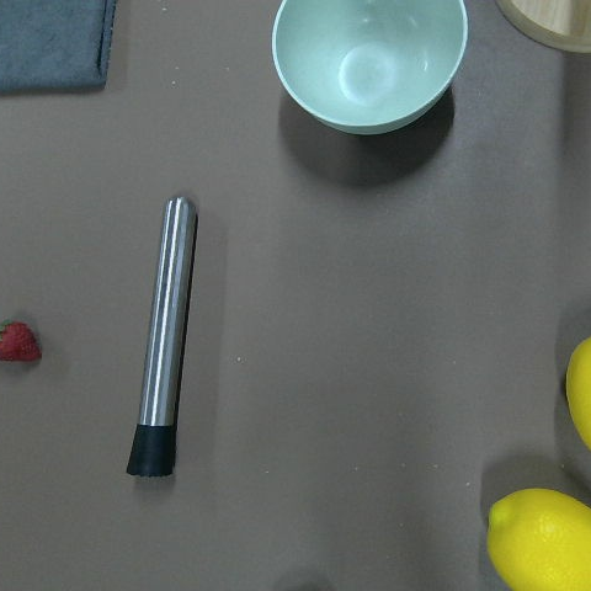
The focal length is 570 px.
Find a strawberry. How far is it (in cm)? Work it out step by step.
Location: (12, 341)
Edges: (12, 359), (14, 321)
Apparent span = √((14 - 12)² + (359 - 321)²) = 38 px
Real span ≈ 2.9 cm
Distance from the camera = focal length · real span / apparent span = 570 · 2.9 / 38 = 43.5 cm
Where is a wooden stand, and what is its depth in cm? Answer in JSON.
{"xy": [571, 25], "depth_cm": 41.6}
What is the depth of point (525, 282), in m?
0.404
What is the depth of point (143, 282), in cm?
44.6
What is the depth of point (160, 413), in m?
0.407
